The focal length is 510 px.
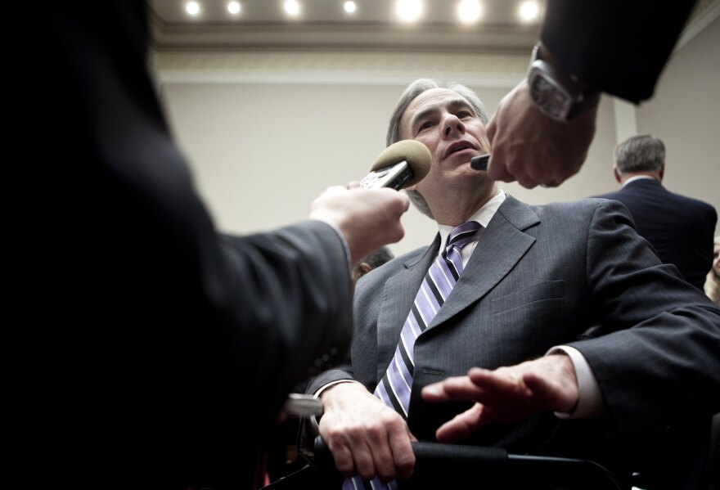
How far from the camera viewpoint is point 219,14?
5285 millimetres

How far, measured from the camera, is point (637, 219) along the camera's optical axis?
2.33m

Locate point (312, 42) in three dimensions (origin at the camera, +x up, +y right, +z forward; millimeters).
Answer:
(2173, -506, 5434)

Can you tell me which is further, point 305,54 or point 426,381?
point 305,54

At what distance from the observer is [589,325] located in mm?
1041

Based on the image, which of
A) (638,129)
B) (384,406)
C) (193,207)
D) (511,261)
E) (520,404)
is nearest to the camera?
(193,207)

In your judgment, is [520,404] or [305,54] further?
[305,54]

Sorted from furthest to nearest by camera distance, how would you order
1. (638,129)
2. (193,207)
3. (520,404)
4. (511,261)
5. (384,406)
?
(638,129) > (511,261) > (384,406) > (520,404) > (193,207)

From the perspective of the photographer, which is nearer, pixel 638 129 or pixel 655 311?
pixel 655 311

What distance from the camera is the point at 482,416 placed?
0.79 m

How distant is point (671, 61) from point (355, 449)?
205 inches

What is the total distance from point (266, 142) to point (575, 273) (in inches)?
182

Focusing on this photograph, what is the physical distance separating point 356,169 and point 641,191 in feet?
10.5

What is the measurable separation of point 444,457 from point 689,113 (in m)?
4.81

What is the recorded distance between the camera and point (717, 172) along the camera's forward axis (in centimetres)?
418

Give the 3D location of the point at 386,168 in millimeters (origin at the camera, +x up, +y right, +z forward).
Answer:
(157, 54, 1029)

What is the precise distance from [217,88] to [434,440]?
206 inches

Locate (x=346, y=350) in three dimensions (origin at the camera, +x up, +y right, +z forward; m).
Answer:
(-0.12, -0.01, 0.55)

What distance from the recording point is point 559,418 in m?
0.92

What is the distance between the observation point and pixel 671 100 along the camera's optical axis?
4.64 meters

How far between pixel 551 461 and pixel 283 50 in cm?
541

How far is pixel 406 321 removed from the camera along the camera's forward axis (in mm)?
1220

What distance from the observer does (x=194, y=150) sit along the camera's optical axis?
533 centimetres
